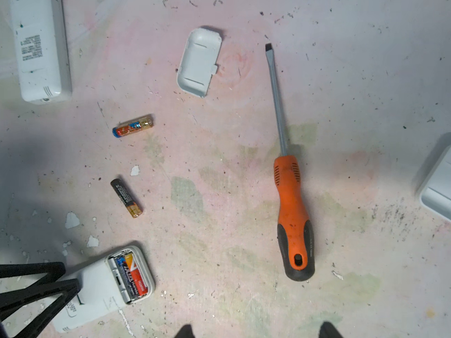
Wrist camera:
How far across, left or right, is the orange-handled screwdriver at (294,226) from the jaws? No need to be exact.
right: 4 cm
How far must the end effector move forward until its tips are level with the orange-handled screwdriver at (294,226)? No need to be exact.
10 cm
